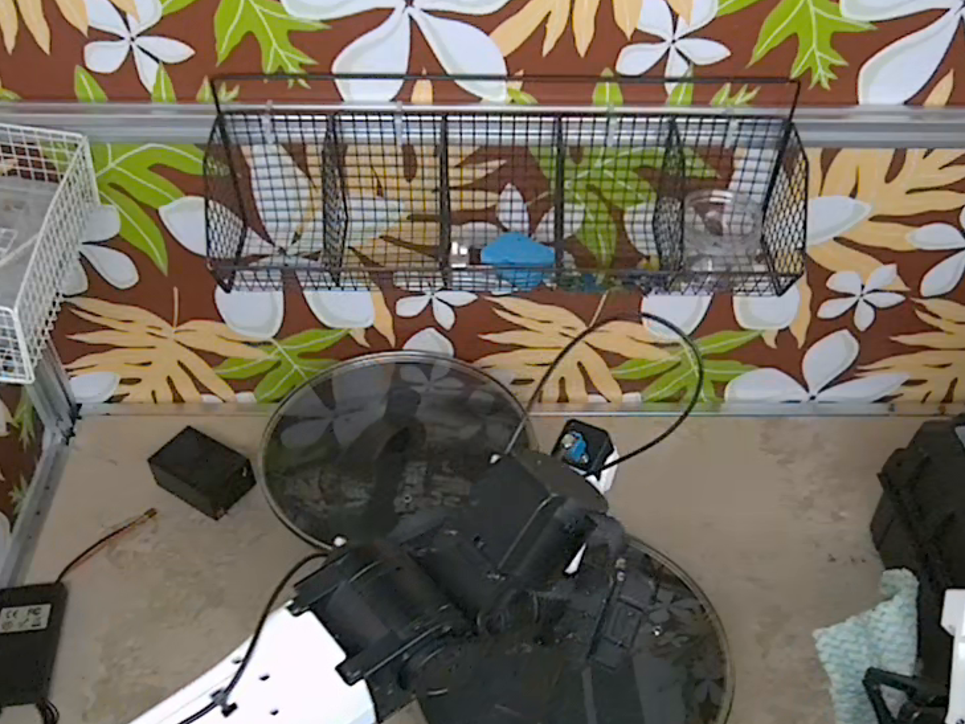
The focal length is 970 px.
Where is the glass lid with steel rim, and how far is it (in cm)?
(528, 714), 77.7 cm
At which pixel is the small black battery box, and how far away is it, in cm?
(197, 469), 113.1 cm
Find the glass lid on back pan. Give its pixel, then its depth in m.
(372, 455), 0.954 m
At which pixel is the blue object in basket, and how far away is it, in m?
(515, 256), 0.959 m
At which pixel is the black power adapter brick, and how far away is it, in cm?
(17, 662), 98.5 cm
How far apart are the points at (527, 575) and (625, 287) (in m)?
0.517
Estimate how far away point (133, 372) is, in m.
1.231
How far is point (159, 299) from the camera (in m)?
1.138
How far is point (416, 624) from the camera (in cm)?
47.4
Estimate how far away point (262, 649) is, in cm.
47.3
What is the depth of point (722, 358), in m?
1.210
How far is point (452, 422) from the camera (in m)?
1.209
